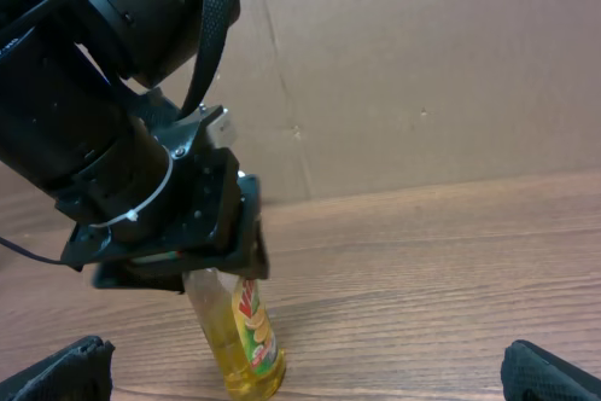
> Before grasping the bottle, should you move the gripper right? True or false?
false
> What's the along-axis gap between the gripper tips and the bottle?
15.0cm
